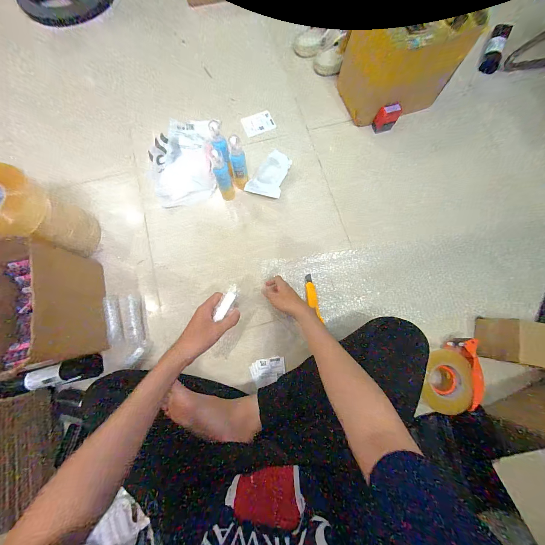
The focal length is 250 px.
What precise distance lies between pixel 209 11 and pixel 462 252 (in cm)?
129.0

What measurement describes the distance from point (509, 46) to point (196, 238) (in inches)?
50.36

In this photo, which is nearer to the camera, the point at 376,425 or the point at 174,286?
the point at 376,425

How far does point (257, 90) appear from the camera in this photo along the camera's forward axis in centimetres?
94.6

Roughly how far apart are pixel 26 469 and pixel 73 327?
30.2cm

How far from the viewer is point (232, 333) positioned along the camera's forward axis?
676 mm

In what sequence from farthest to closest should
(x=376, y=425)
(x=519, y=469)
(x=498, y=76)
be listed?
(x=498, y=76) → (x=519, y=469) → (x=376, y=425)

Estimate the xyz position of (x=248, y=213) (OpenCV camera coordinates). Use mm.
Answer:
(-75, -185, 777)

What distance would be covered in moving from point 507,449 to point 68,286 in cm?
108.4

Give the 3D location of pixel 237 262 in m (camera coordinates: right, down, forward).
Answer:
(-0.105, -0.029, 0.738)

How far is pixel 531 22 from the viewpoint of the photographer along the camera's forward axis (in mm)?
846

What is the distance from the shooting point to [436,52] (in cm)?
70.4

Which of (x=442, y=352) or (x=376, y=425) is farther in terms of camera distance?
(x=442, y=352)

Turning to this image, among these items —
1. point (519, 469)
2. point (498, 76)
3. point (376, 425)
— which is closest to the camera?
point (376, 425)

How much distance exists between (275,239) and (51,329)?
0.615 m

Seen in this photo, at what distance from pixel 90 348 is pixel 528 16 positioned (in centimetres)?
176.9

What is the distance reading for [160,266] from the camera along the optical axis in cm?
72.9

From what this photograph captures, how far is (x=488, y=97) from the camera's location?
33.00 inches

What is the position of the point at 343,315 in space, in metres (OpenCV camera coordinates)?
(0.200, 0.123, 0.700)

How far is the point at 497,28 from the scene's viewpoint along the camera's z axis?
0.923 meters

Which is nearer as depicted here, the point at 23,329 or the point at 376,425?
the point at 376,425

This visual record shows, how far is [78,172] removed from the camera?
99.2 centimetres

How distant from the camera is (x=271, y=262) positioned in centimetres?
73.4
